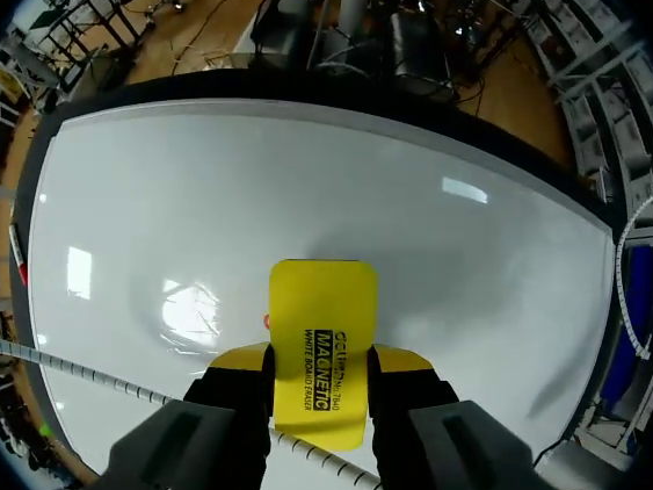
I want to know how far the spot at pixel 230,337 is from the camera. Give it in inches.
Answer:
roughly 6.0 inches
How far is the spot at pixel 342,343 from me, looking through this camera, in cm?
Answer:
roughly 10.4 centimeters
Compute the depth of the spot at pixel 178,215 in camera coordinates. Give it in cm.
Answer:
roughly 15.3 centimeters
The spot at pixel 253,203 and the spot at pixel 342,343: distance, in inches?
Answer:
roughly 4.1 inches
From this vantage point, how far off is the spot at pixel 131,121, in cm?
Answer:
roughly 15.3 centimeters
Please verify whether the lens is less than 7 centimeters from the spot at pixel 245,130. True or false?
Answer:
false
